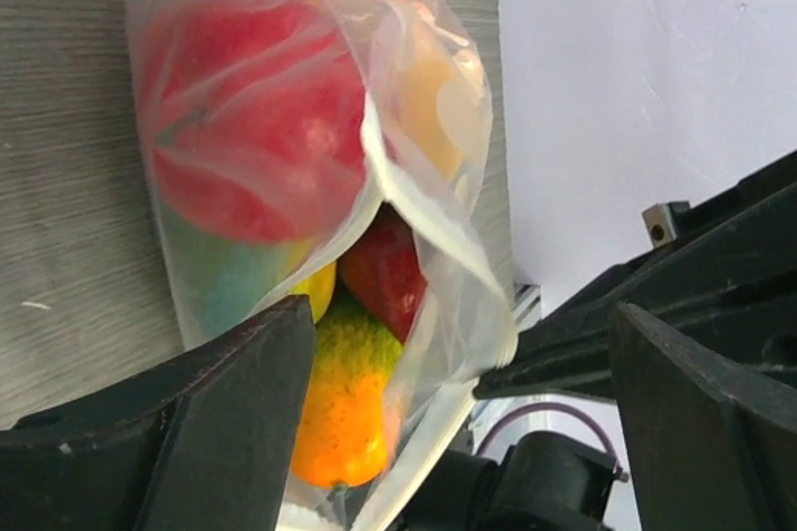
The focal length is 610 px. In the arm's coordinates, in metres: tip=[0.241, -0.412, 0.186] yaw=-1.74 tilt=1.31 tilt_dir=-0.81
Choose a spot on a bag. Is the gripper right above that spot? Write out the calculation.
Bag: at (254, 130)
Where the gripper would land: (41, 286)
Gap right in the image ~ 0.001 m
Gap up in the image ~ 0.049 m
Image right, in the arm's axes = (cos(yaw), sin(yaw)) = (cos(-1.74), sin(-1.74)) = (-0.168, -0.986)
Image up, in the arm's axes = (-sin(yaw), cos(yaw)) = (0.986, -0.168)
Move = gap right * image right + gap up * image up = 0.001 * (-0.168, -0.986) + 0.049 * (0.986, -0.168) = (0.048, -0.009) m
Target = tip + move = (0.241, -0.412) + (0.048, -0.009) = (0.289, -0.421) m
Length of the move = sqrt(0.048**2 + (-0.009)**2) = 0.049 m
Lined up (within 0.02 m)? 0.049 >= 0.02, so no
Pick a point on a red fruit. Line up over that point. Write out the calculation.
Red fruit: at (380, 273)
Where the gripper would land: (41, 286)
Gap right in the image ~ 0.078 m
Gap up in the image ~ 0.004 m
Image right, in the arm's axes = (cos(yaw), sin(yaw)) = (cos(-1.74), sin(-1.74)) = (-0.168, -0.986)
Image up, in the arm's axes = (-sin(yaw), cos(yaw)) = (0.986, -0.168)
Move = gap right * image right + gap up * image up = 0.078 * (-0.168, -0.986) + 0.004 * (0.986, -0.168) = (-0.009, -0.078) m
Target = tip + move = (0.241, -0.412) + (-0.009, -0.078) = (0.232, -0.490) m
Length of the move = sqrt((-0.009)**2 + (-0.078)**2) = 0.079 m
Lined up before moving (within 0.02 m)? 0.079 >= 0.02, so no
